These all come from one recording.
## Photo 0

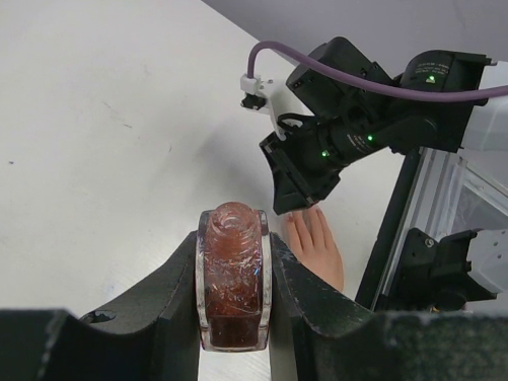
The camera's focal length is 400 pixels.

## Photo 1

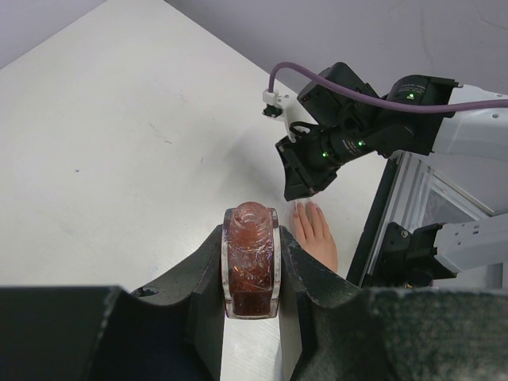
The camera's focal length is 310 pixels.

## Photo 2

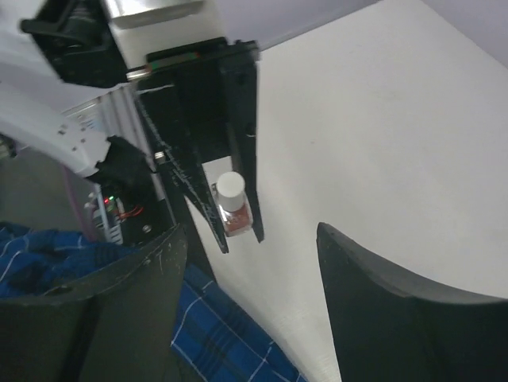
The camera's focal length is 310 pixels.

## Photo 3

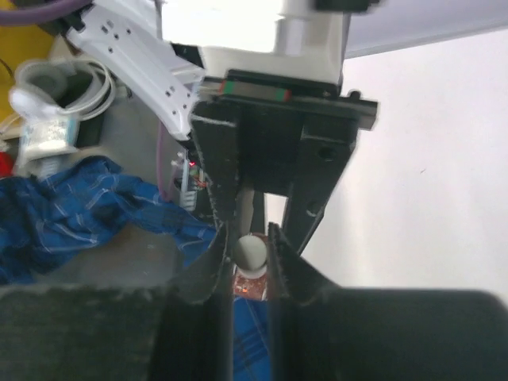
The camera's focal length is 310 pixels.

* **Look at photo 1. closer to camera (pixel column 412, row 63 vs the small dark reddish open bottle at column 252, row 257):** the small dark reddish open bottle at column 252, row 257
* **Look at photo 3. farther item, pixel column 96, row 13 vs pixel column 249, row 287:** pixel column 96, row 13
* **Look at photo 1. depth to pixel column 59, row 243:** 445 mm
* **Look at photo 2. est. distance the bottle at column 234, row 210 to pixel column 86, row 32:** 177 mm
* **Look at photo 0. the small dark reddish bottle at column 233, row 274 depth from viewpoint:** 113 mm
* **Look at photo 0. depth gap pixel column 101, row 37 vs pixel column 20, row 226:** 133 mm
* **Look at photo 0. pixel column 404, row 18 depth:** 624 mm
